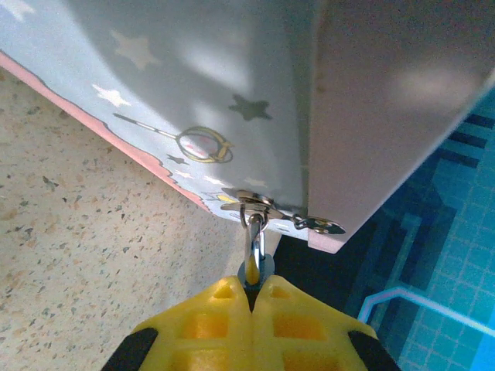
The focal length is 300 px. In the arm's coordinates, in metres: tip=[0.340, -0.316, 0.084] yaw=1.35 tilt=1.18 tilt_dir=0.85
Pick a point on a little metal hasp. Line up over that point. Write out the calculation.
Little metal hasp: at (255, 205)
Where the gripper would land: (81, 213)
Error right in the image ≈ 0.029 m
Error up in the image ≈ 0.004 m
Image right, in the arm's axes = (cos(yaw), sin(yaw)) = (cos(1.35), sin(1.35)) = (0.219, 0.976)
Image up, in the arm's axes = (-sin(yaw), cos(yaw)) = (-0.976, 0.219)
Move = error right · image right + error up · image up = 0.029 · (0.219, 0.976) + 0.004 · (-0.976, 0.219) = (0.002, 0.029) m
New position = tip + move = (0.340, -0.316) + (0.002, 0.029) = (0.342, -0.287) m
Distance to move = √(0.002² + 0.029²) = 0.029 m
Lined up already (within 0.02 m)? 0.029 ≥ 0.02, so no
